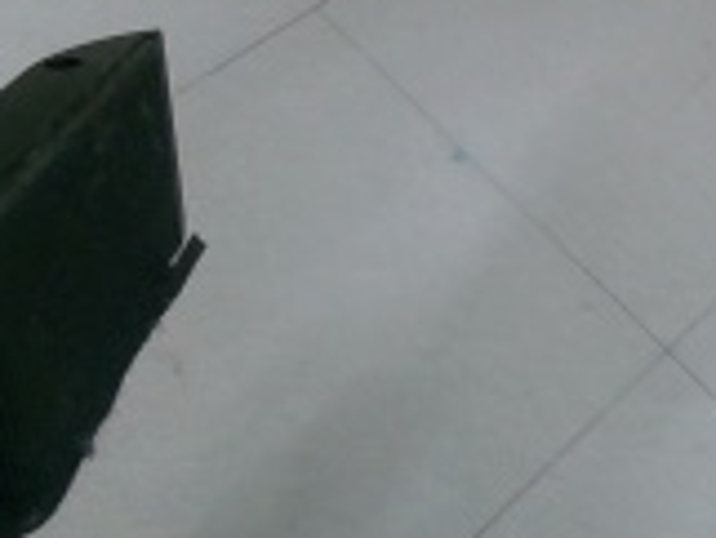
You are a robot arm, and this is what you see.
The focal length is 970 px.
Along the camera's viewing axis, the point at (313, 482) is 15 centimeters out.
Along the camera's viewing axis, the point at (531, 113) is 18 centimeters out.
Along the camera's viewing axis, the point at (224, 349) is 16 centimeters out.
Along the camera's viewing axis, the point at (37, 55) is 18 centimeters out.
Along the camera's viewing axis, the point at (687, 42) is 18 centimeters out.
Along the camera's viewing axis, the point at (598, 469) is 15 centimeters out.
